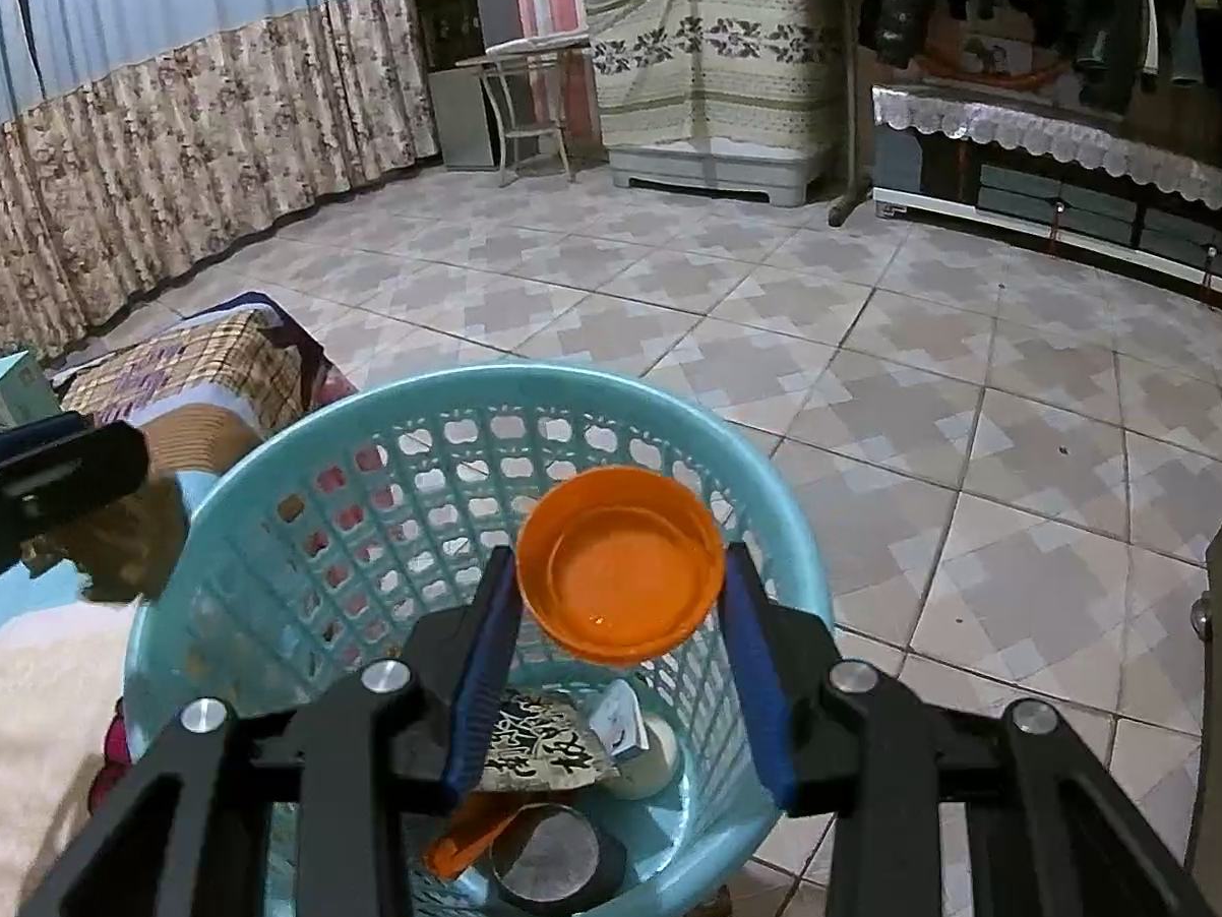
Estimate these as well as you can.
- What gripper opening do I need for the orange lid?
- roughly 41 millimetres
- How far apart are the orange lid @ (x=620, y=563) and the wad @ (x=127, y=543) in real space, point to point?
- roughly 128 millimetres
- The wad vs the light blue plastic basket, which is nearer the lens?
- the wad
